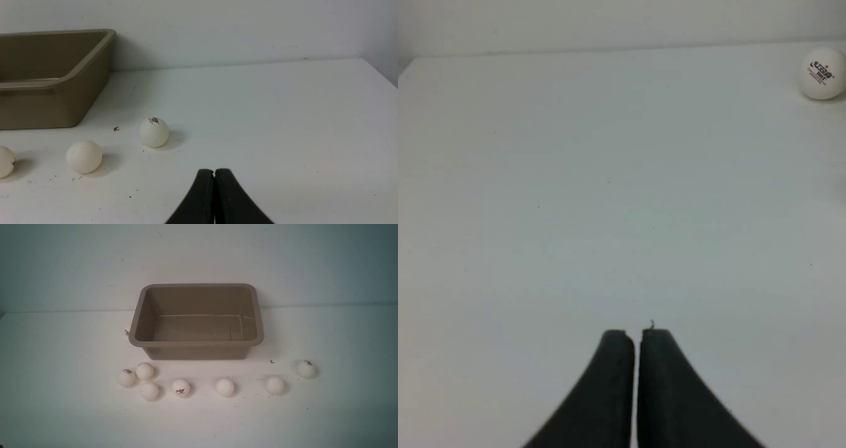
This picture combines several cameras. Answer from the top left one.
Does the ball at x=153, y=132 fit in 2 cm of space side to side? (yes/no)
No.
